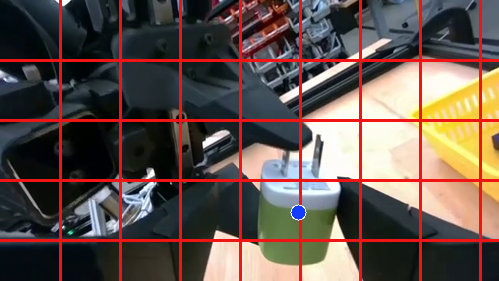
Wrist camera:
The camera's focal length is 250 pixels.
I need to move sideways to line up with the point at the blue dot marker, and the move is 0.007 m to the right.
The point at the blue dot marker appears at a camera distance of 0.091 m.
